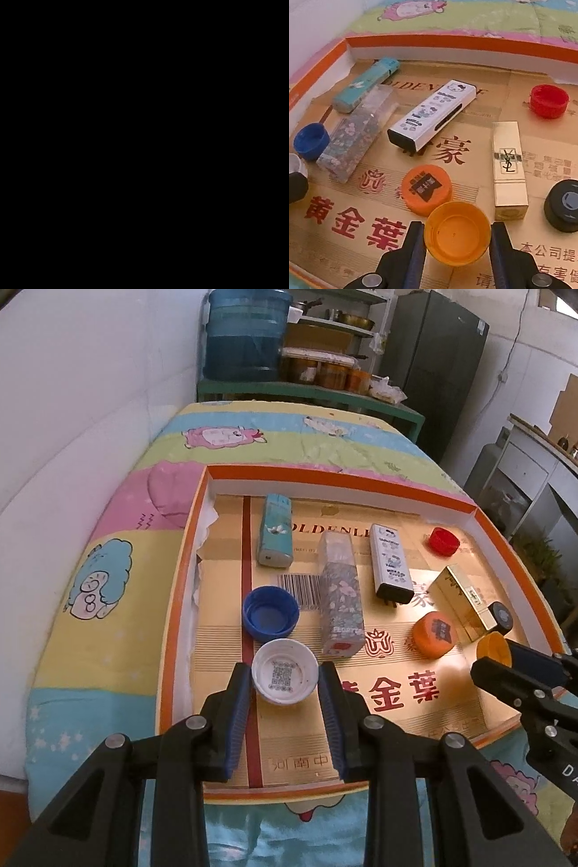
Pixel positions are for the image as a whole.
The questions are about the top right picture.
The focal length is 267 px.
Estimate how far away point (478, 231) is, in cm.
11.8
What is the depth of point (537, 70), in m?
0.230
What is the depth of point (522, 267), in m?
0.087
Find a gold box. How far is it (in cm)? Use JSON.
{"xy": [509, 167], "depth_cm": 14.8}
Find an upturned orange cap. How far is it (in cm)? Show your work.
Position in the image: (457, 232)
Edge pixels: (457, 200), (457, 266)
Apparent span = 266 - 200 = 66 px
True span ≈ 3.0 cm
Distance = focal length × true span / apparent span = 267 × 3.0 / 66 = 12.1 cm
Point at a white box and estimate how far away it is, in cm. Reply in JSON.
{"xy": [432, 115], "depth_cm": 18.2}
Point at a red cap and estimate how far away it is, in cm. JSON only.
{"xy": [549, 100], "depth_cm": 20.0}
